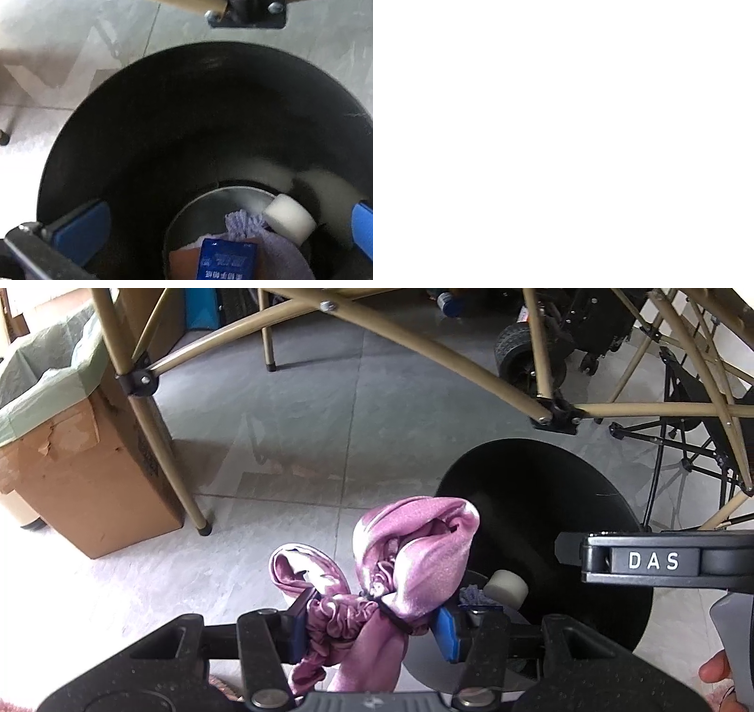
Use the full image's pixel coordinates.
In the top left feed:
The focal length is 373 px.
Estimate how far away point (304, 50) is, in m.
0.590
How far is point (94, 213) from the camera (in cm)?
11.6
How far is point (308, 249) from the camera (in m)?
0.399
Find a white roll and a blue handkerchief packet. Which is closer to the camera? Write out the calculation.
White roll: pixel (289, 220), depth ~ 40.2 cm
Blue handkerchief packet: pixel (227, 272), depth ~ 33.6 cm
Depths: 33.6 < 40.2
Closer: blue handkerchief packet
